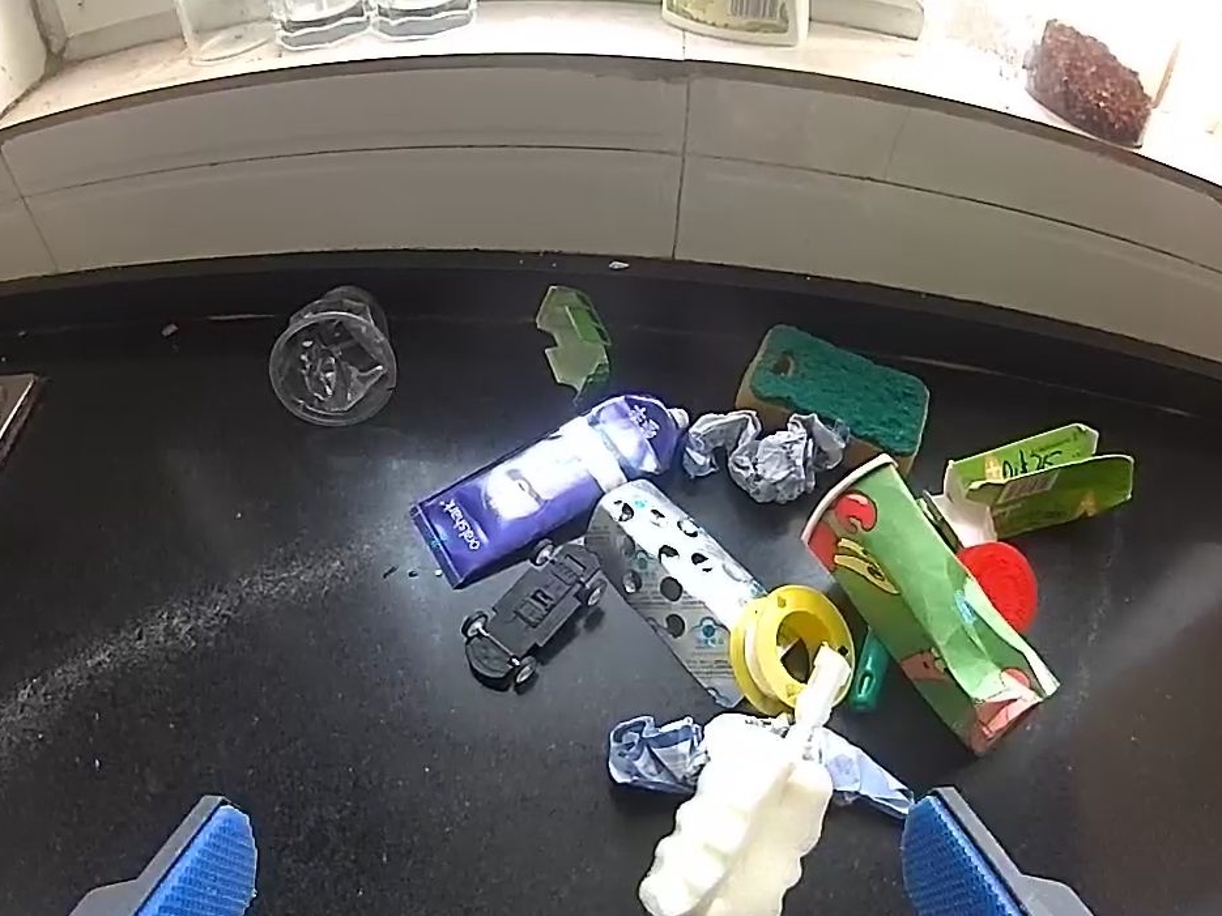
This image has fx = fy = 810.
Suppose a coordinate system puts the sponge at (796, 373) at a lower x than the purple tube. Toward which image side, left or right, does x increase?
left
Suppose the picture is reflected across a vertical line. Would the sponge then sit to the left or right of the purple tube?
left
